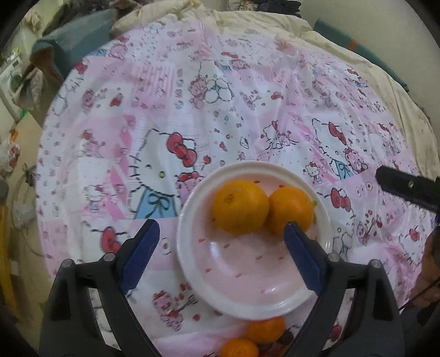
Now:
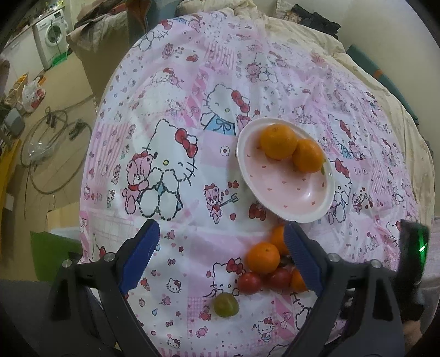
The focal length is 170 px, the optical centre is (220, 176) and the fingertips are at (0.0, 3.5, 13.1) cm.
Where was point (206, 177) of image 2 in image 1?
[152, 285]
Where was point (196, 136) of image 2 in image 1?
[127, 232]
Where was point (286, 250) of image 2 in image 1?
[265, 342]
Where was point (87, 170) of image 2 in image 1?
[52, 271]
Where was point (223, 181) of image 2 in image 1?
[173, 285]
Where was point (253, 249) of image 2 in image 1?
[227, 344]
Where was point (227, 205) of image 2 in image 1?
[187, 308]
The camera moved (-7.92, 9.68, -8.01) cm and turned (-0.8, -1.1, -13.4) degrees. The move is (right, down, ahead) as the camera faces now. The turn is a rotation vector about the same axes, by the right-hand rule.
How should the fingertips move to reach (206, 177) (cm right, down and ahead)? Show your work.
Same point in image 1: (152, 285)
Lens distortion: too large to triangulate
Estimated depth ≈ 23.2 cm
Right of the camera = (x - centre x) * depth / focal length = (206 - 220) * 23.2 / 170 = -1.9 cm
Down from the camera = (y - centre y) * depth / focal length = (177 - 176) * 23.2 / 170 = 0.1 cm
From the fingertips = (right, down, depth) - fingertips = (-1.9, 0.1, 23.2) - (0.0, 3.5, 13.1) = (-1.9, -3.4, 10.1) cm
Between the fingers? no
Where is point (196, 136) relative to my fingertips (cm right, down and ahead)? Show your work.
Same point in image 1: (127, 232)
Lens distortion: too large to triangulate
Estimated depth ≈ 24.9 cm
Right of the camera ≈ -3.7 cm
Down from the camera ≈ -6.1 cm
From the fingertips = (right, down, depth) - fingertips = (-3.7, -6.1, 24.9) - (0.0, 3.5, 13.1) = (-3.7, -9.6, 11.8) cm
Between the fingers? no
